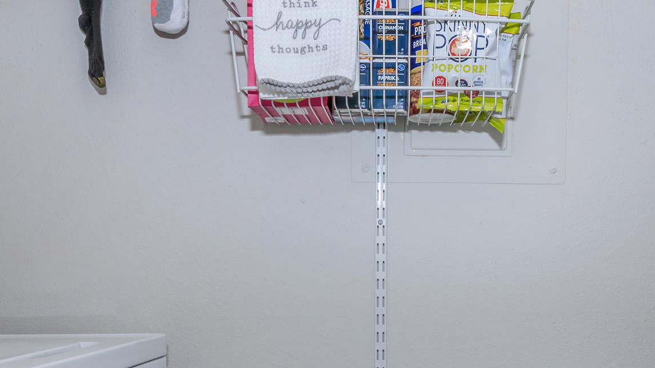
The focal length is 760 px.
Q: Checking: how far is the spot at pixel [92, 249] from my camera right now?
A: Around 1.41 metres
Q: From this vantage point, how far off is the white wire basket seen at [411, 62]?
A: Around 1.24 metres
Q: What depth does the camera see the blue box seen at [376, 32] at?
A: Around 1.24 metres
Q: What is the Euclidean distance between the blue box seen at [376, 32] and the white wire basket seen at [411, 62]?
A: Around 0.08 metres
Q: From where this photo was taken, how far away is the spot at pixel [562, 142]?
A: Around 1.39 metres
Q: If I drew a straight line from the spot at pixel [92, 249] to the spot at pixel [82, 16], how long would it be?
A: Around 0.41 metres
